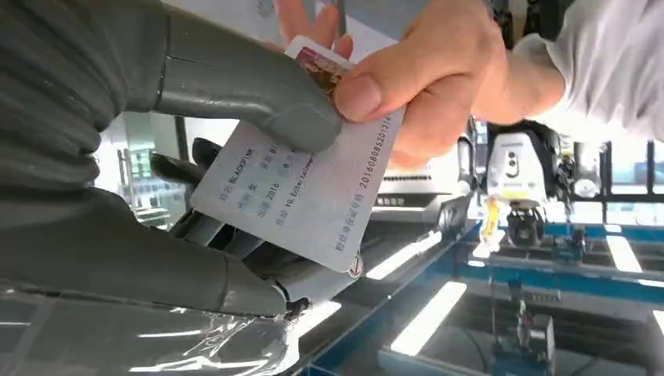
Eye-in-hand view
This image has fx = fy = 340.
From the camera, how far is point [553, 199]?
In camera coordinates, point [553, 199] has a depth of 186 centimeters.
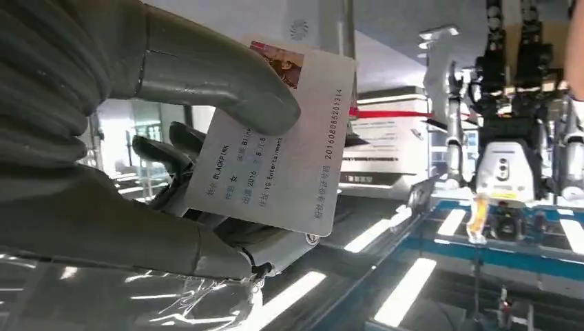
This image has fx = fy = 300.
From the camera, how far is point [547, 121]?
In camera coordinates, point [547, 121] has a depth of 184 centimeters.
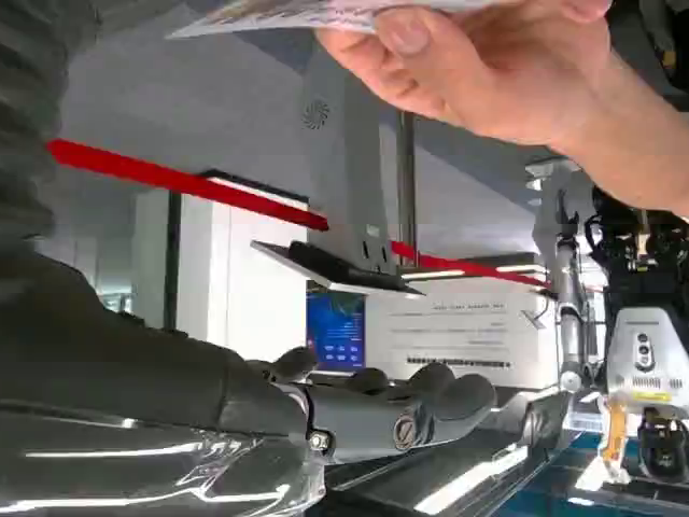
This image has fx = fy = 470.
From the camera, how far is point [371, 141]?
In camera coordinates, point [371, 141] has a depth of 149 centimeters.
